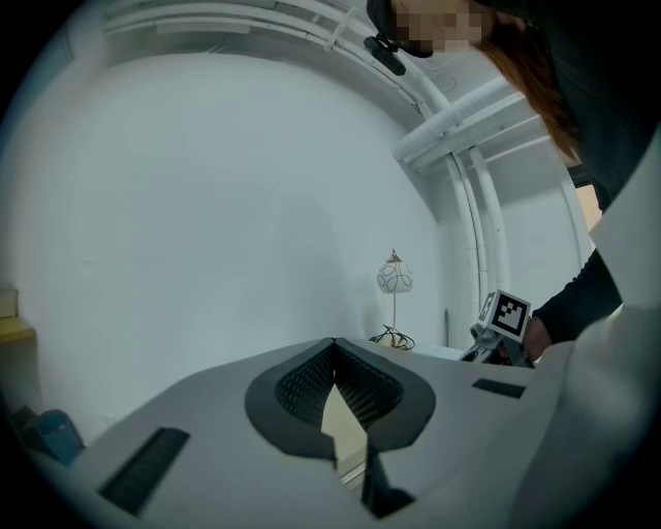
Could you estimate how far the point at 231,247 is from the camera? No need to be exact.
About 48 centimetres

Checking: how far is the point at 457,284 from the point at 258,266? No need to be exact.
About 138 centimetres

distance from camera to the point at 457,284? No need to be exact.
About 105 centimetres

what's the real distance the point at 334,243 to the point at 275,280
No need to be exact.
About 30 centimetres

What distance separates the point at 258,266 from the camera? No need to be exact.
About 52 centimetres

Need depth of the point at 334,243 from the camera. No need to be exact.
About 68 centimetres

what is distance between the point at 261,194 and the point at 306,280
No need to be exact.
About 38 centimetres

